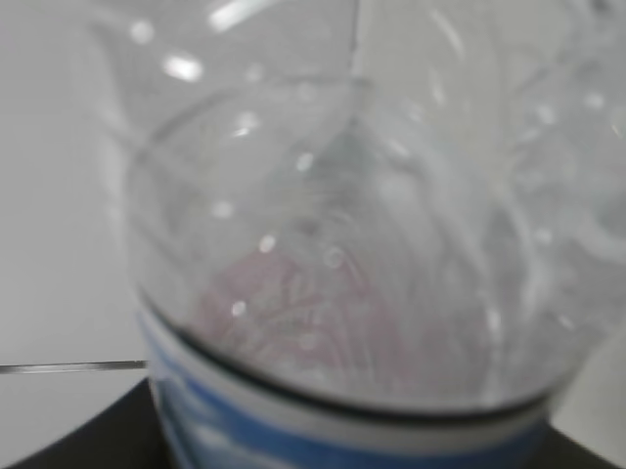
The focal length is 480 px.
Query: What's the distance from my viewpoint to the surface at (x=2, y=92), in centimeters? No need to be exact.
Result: 36
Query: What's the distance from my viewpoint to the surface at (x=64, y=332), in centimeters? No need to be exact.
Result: 39
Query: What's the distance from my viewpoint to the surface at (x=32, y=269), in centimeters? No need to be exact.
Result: 40
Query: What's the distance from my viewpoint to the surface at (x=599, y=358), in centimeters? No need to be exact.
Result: 25
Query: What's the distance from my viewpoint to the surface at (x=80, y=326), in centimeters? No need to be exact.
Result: 40
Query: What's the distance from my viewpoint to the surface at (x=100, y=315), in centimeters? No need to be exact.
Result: 40
